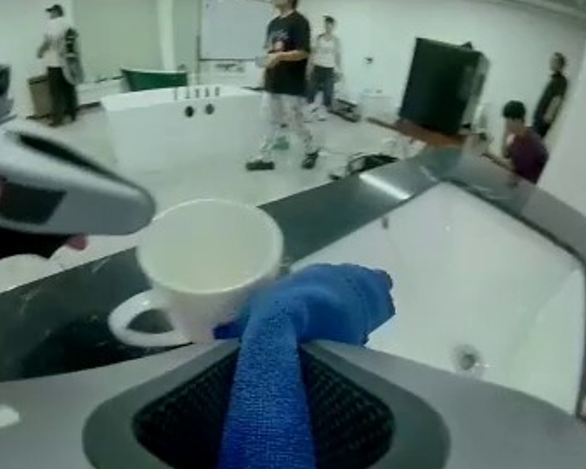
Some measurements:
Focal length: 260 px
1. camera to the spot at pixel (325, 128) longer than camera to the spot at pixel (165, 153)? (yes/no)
yes
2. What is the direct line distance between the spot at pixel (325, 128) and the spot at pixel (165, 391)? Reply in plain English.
The distance of the spot at pixel (325, 128) from the spot at pixel (165, 391) is about 3.85 m.
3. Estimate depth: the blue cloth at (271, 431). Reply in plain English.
The blue cloth at (271, 431) appears at a camera distance of 0.07 m.
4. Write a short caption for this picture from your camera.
A gripper holds a cloth against a mug beside a sink while people work in the room behind.
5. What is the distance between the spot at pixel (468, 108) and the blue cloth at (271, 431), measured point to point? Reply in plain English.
The vector from the spot at pixel (468, 108) to the blue cloth at (271, 431) has a length of 1.68 m.
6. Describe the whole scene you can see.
In the foreground, a gripper holds a blue cloth that touches a white mug, next to a white sink set in a dark countertop. Behind it is a bright room with a pale floor, where several people are standing and one is lower down on the right. A white tub-like unit and a large dark boxy object are also in the background.
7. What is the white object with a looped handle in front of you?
It is a mug.
